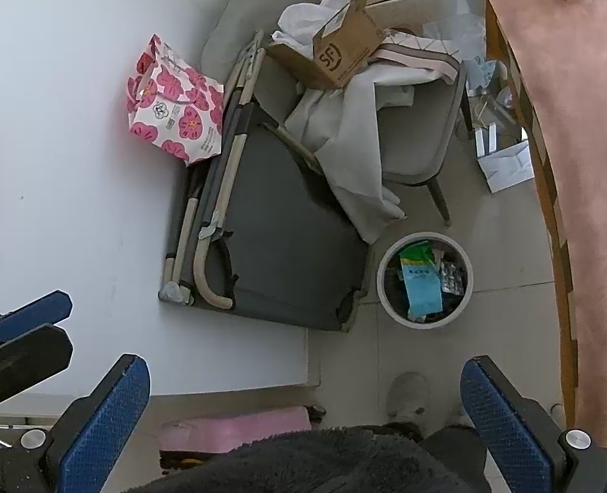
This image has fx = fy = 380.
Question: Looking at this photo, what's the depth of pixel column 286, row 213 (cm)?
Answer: about 88.5 cm

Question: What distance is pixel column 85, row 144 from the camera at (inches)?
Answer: about 21.4 in

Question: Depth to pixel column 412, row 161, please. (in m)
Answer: about 0.860 m

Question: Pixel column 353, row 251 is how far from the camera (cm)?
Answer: about 116.5 cm

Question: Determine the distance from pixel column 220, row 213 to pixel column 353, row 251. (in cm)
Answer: about 56.4 cm

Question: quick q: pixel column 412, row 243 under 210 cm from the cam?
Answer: yep

